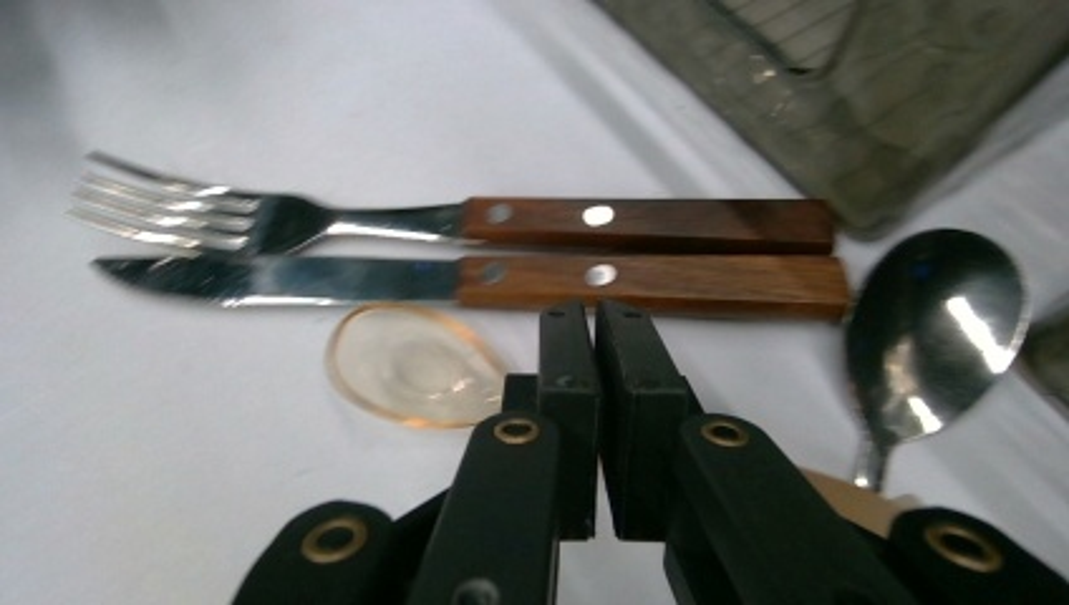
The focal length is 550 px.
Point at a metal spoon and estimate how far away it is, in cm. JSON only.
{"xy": [931, 328], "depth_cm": 11.9}
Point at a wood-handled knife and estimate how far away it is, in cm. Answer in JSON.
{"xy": [505, 278], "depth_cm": 13.8}
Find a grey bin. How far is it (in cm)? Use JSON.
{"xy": [871, 86], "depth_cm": 11.9}
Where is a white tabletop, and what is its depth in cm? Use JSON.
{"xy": [190, 480], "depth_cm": 13.1}
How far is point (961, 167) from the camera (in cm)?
12.6
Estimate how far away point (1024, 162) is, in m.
0.157
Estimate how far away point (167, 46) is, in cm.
20.0
